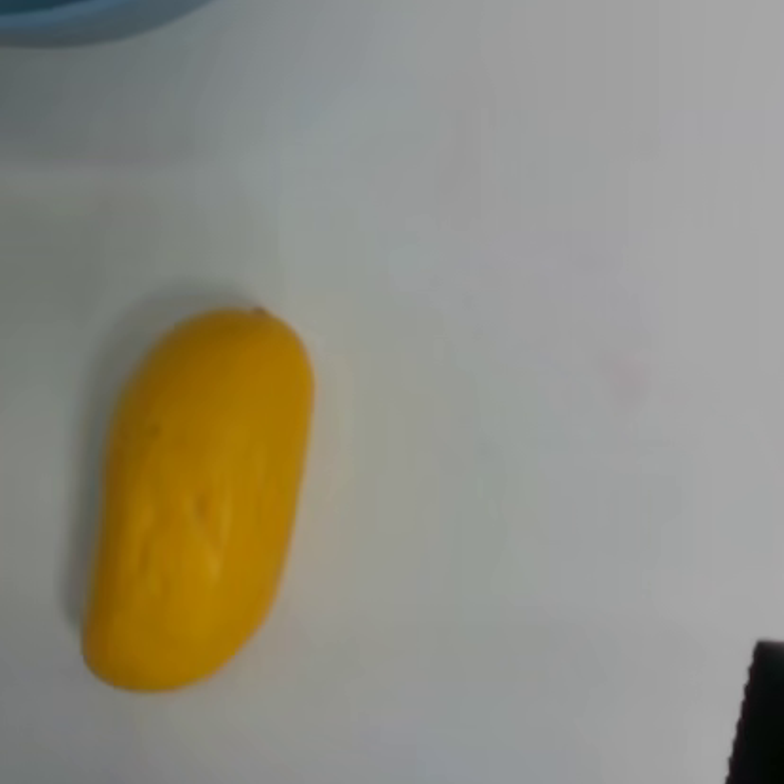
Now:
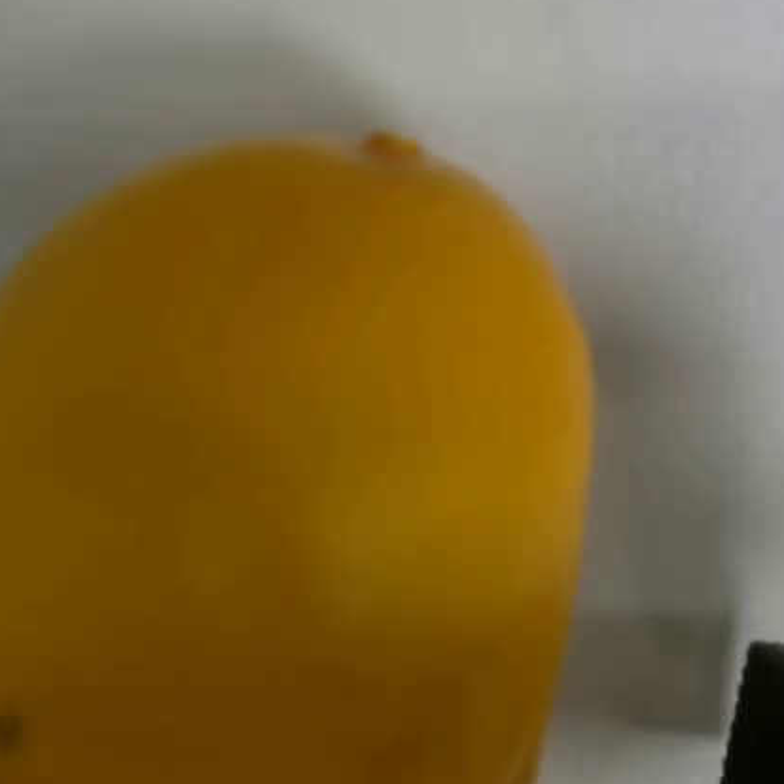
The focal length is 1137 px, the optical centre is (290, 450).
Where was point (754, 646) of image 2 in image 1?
on the gripper
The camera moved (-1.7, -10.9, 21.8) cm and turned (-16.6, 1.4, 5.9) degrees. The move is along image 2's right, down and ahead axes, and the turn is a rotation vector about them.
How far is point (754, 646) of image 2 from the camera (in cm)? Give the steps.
Match in image 1: it moves with the camera, so can't triangulate
Depth by eye ~ 11.8 cm
